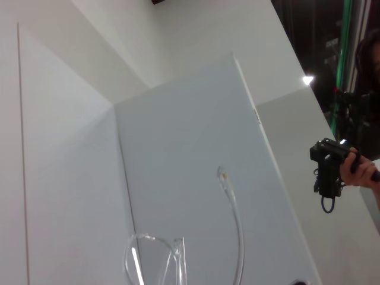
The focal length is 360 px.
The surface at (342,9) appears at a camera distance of 197.7 in.
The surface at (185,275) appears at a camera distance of 32.9 in.
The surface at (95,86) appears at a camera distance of 49.9 in.
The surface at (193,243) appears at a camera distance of 33.8 in.
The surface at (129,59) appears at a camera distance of 69.0 in.
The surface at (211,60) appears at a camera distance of 100.8 in.
